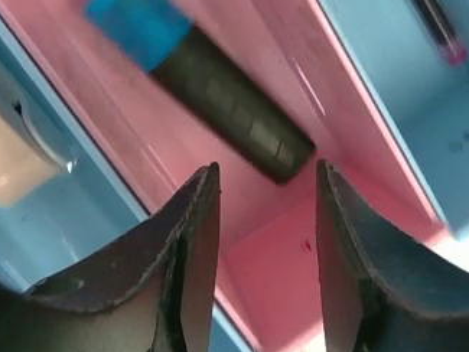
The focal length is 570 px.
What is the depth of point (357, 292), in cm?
7.4
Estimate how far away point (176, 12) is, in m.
0.21
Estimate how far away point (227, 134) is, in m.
0.22
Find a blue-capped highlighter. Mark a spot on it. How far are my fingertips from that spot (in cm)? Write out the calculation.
Where the fingertips would meet: pixel (266, 176), depth ≈ 14.9 cm
Blue-capped highlighter: pixel (130, 10), depth ≈ 19.9 cm
Forward = object depth - fingertip depth = 19.9 - 14.9 = 5.0 cm
Right of the fingertips ≈ -4.8 cm
Down from the fingertips ≈ -5.2 cm
Total distance = sqrt(forward^2 + right^2 + down^2) = sqrt(5.0^2 + (-4.8)^2 + (-5.2)^2) = 8.7 cm
